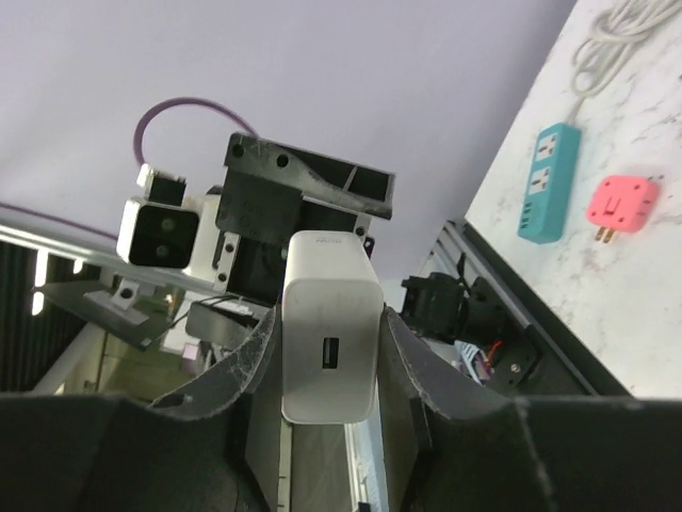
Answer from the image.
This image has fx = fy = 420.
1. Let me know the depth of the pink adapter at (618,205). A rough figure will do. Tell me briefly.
I'd estimate 17 inches.
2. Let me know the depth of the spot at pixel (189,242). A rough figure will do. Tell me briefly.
I'd estimate 11 inches.
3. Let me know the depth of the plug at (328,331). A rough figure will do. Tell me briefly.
I'd estimate 5 inches.
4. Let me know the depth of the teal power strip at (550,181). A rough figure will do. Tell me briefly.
I'd estimate 21 inches.
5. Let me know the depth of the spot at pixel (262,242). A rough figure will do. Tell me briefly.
I'd estimate 11 inches.
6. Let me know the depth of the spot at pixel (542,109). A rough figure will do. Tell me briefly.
I'd estimate 26 inches.
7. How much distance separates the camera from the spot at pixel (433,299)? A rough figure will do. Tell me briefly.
I'd say 21 inches.
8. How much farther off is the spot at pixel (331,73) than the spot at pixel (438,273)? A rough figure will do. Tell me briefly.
About 6 inches further away.
